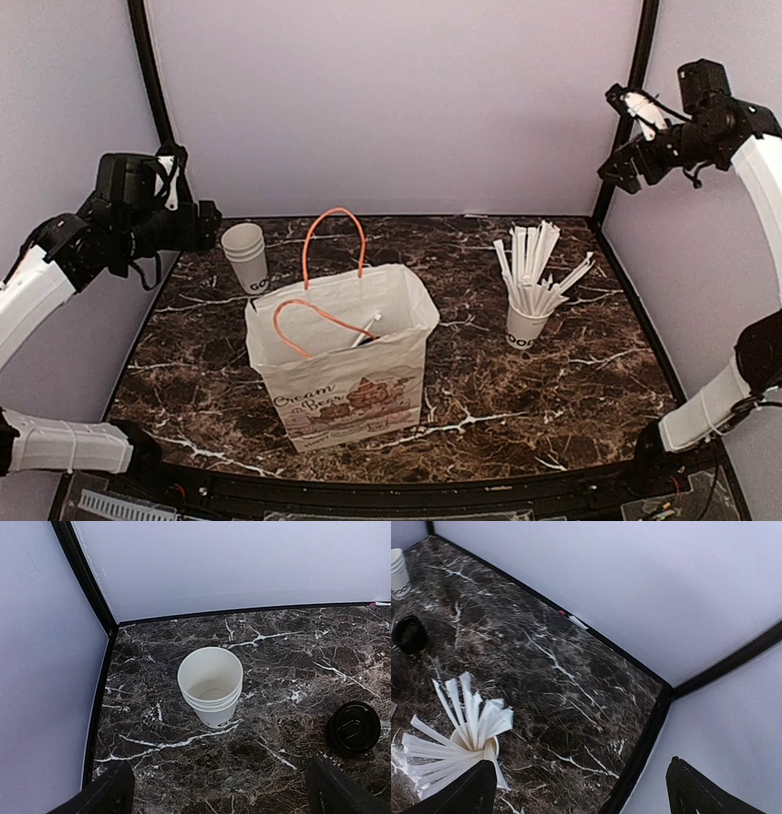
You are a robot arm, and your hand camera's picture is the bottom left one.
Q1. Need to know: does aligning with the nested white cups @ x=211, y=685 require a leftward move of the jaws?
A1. yes

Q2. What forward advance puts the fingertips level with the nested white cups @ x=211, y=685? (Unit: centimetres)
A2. 23.9 centimetres

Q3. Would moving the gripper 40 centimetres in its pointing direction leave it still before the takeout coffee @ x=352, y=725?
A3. no

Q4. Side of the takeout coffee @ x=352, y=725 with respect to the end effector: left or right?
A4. right

